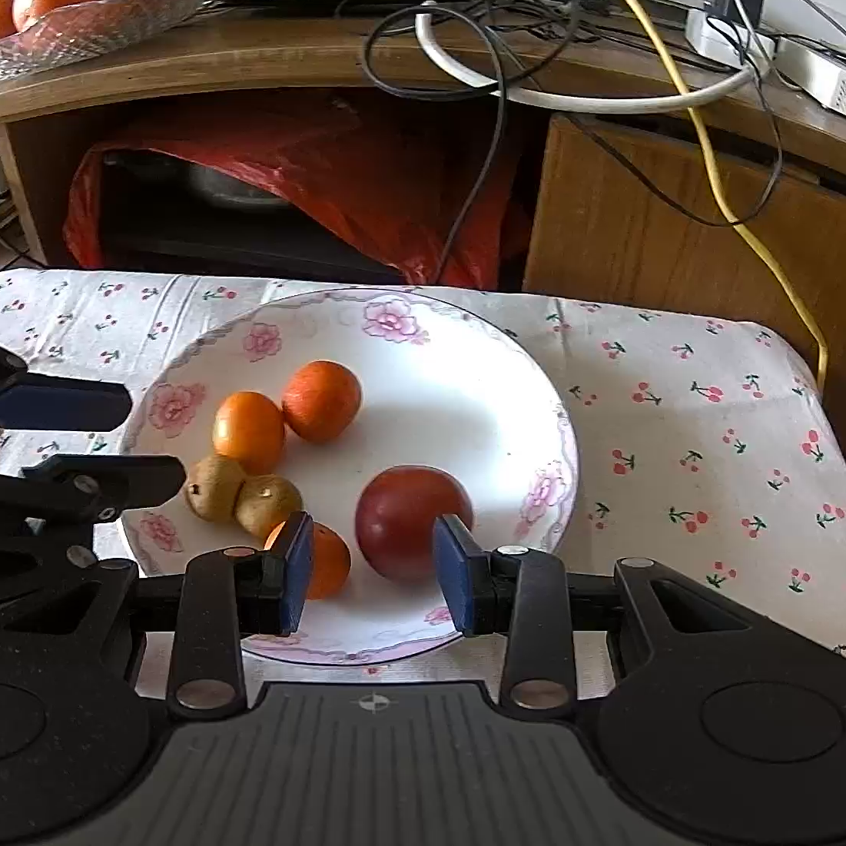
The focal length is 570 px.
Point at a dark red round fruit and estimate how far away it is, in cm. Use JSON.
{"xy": [413, 524], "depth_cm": 18.2}
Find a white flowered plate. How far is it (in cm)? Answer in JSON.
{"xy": [452, 386], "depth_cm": 26.2}
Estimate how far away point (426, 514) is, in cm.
18.3
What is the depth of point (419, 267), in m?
0.375
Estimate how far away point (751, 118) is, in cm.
21.8
